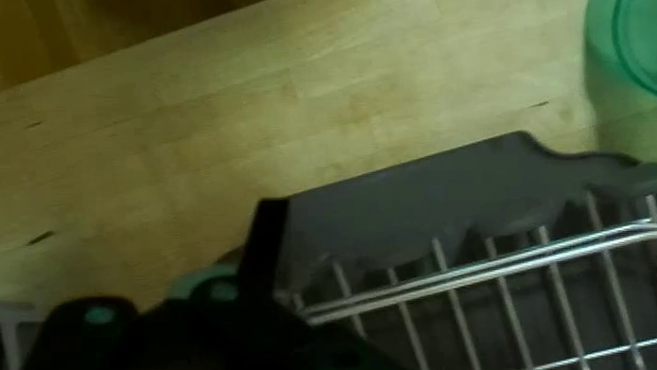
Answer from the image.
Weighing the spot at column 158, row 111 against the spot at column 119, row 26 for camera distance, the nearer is the spot at column 158, row 111.
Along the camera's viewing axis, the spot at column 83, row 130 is 474 mm out.
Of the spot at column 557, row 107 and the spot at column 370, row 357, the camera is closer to the spot at column 370, row 357.
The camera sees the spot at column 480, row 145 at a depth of 436 mm.
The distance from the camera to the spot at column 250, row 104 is 455 mm.
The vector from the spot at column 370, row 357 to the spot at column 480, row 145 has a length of 358 mm.
